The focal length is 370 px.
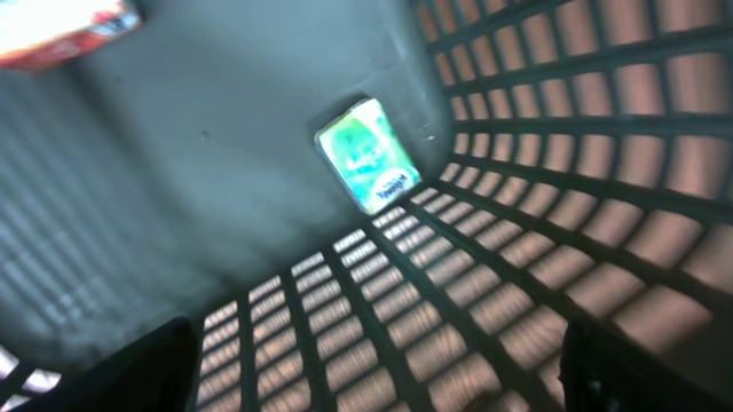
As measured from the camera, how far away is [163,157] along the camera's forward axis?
0.855 ft

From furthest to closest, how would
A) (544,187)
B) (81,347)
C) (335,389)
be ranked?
1. (81,347)
2. (544,187)
3. (335,389)

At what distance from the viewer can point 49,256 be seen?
254mm

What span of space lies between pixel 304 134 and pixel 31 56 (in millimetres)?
160

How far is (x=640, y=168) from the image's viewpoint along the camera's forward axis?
17.4 cm

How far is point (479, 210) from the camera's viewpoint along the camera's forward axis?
0.244m

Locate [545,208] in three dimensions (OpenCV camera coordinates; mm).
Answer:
(100, 1, 209)

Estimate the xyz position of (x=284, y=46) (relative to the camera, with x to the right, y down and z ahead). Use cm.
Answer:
(-6.1, -11.6, 26.7)

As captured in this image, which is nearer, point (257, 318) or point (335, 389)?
point (335, 389)

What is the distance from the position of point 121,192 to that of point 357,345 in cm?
19.8

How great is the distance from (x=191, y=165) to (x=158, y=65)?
0.069 meters

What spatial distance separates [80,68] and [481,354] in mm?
288

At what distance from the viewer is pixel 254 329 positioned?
0.780ft

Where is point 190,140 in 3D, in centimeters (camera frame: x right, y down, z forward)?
(-12.6, -4.8, 26.3)

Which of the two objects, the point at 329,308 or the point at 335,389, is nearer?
the point at 335,389

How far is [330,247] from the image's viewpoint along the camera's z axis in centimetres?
28.7

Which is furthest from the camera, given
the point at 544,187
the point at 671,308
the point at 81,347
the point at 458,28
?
the point at 81,347

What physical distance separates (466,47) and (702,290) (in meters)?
0.186

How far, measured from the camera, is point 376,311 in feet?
0.671

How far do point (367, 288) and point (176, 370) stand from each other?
14.4cm

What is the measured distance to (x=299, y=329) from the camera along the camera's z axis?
0.719 feet

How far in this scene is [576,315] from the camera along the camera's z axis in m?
0.150
